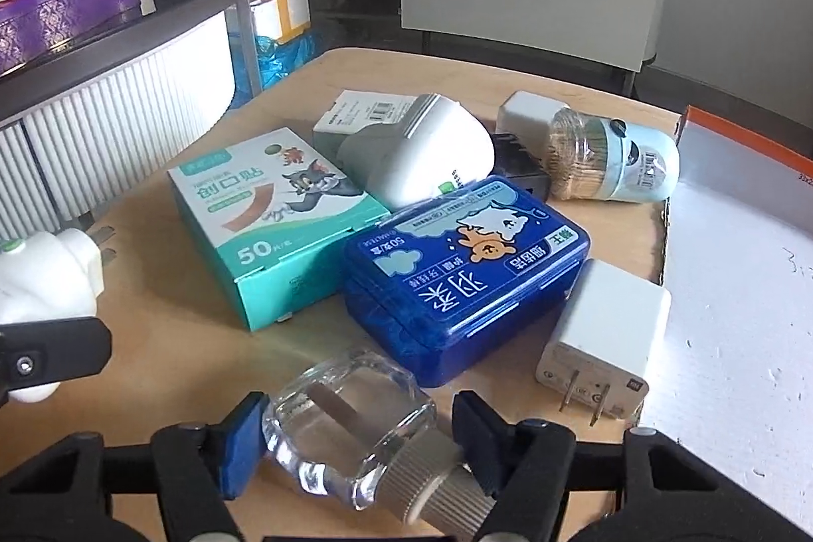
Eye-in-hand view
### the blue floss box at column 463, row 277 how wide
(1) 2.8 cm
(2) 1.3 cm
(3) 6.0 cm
3

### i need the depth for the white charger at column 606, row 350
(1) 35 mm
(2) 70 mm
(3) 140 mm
3

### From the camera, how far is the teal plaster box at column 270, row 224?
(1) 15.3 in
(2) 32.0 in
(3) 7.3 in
3

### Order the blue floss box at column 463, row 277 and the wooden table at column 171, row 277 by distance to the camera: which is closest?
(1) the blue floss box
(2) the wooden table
1

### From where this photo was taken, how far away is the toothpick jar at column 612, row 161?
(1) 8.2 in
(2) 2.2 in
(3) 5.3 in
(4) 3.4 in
1

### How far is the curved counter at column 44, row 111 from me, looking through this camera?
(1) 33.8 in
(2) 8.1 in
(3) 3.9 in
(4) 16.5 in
4

